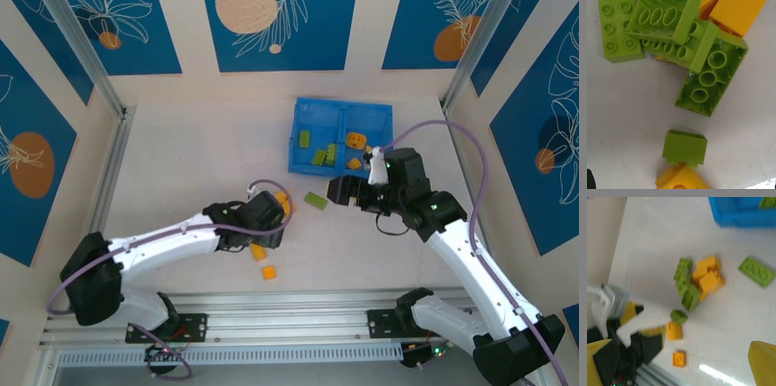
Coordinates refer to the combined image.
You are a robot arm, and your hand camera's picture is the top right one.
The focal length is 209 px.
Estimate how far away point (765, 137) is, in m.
0.184
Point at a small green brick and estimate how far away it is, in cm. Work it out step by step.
Pixel: (684, 147)
Endpoints: (663, 145), (705, 151)
Span in pixels = √((705 − 663)² + (151 − 145)²) = 42 px
Actual span ≈ 3.1 cm
Distance = focal length × actual span ÷ span in pixels = 209 × 3.1 ÷ 42 = 15.4 cm
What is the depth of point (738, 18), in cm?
15.9
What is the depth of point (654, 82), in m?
0.189
